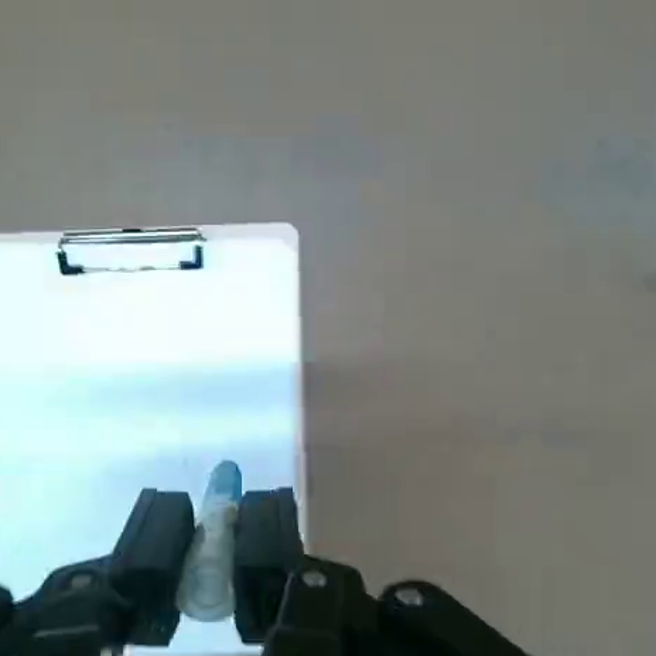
With the gripper opened to 0.48 inches, will the metal clip fit between the fingers? Answer yes or no.
Answer: No.
How long does the metal clip measure from end to end? Report lengths in inches.
Answer: It's 3.8 inches long.
